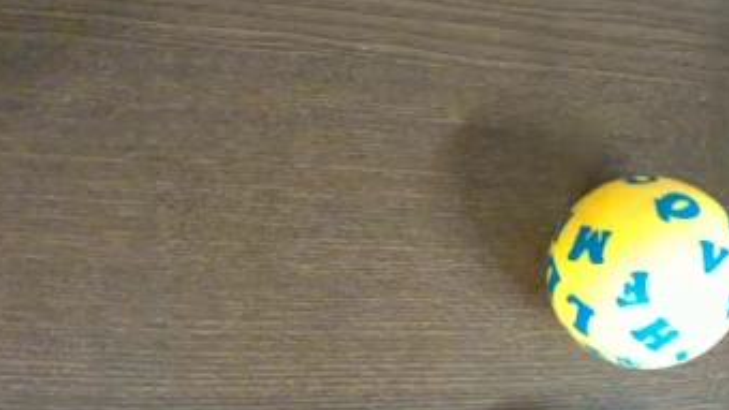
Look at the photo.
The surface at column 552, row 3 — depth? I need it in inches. 11.2 in
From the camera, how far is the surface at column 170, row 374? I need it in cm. 25.5 cm
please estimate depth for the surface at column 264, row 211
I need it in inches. 10.5 in
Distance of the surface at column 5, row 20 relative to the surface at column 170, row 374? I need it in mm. 145 mm
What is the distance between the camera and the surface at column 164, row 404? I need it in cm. 25.3 cm
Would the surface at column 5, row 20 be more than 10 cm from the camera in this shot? Yep
